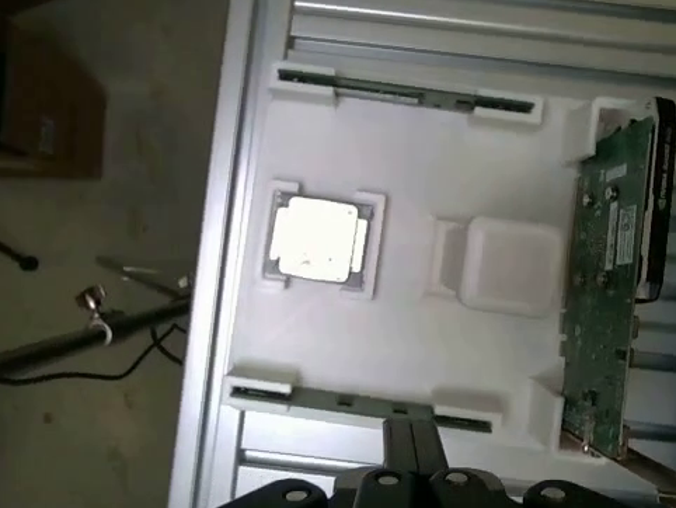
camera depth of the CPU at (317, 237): 293 mm
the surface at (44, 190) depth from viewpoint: 1216 mm
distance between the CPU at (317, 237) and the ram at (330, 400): 85 mm
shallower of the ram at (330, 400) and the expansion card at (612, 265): the expansion card
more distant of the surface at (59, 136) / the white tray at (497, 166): the surface at (59, 136)
